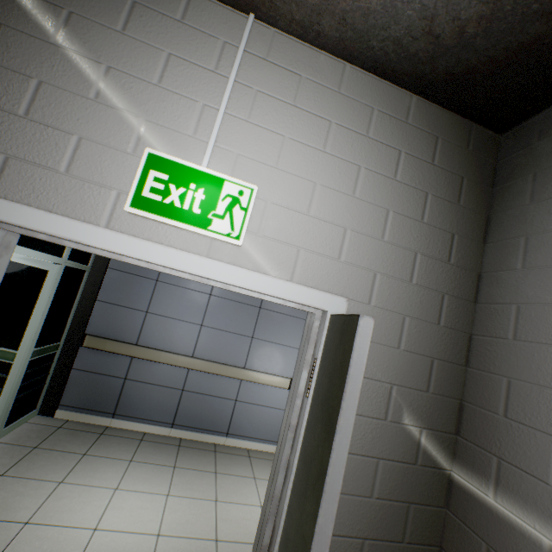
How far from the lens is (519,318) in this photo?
1.24 m

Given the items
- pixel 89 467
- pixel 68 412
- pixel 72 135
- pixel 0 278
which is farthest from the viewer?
pixel 68 412

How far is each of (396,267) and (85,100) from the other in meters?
1.55

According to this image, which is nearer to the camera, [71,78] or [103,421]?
[71,78]

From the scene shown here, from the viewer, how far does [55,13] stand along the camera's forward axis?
112 cm

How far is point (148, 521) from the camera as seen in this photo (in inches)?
96.4

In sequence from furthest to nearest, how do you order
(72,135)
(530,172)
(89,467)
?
(89,467) → (530,172) → (72,135)

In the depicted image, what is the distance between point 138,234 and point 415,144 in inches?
56.9

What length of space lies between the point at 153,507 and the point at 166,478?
0.46 metres

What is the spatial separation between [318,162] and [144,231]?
851 millimetres

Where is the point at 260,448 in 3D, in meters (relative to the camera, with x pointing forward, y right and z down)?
(4.25, -0.25, 2.67)

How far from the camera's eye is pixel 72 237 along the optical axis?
1.04m

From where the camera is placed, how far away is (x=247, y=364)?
435 cm

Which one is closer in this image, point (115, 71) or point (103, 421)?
point (115, 71)

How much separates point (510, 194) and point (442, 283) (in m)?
0.60

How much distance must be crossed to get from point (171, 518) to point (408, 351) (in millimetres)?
2741

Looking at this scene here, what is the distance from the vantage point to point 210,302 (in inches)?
169

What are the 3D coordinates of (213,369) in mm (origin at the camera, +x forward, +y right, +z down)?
(4168, -944, 1413)

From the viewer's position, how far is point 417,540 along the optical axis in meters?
1.27

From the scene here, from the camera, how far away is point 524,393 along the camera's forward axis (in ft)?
3.74

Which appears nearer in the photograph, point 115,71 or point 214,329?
point 115,71

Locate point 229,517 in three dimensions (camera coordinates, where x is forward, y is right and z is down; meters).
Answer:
(2.74, -0.46, 2.40)

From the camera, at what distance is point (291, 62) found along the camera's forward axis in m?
1.35
